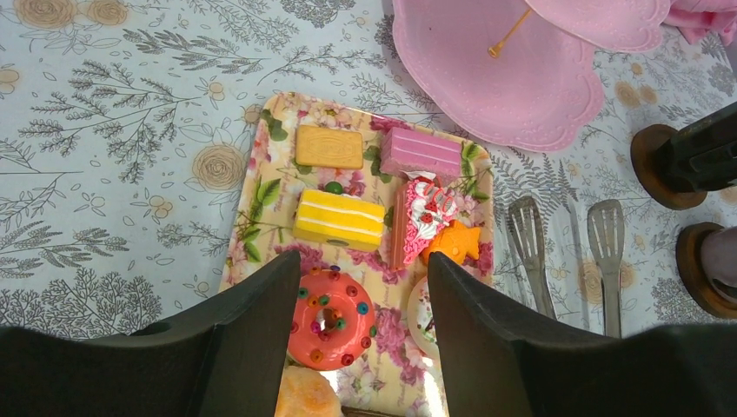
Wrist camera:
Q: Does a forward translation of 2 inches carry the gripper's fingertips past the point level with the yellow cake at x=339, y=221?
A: no
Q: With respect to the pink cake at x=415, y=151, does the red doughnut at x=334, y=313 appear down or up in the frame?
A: down
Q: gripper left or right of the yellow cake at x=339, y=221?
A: right
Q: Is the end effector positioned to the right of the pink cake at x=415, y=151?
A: no
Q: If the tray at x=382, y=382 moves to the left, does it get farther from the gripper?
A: no
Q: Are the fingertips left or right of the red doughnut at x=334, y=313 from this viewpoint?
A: right
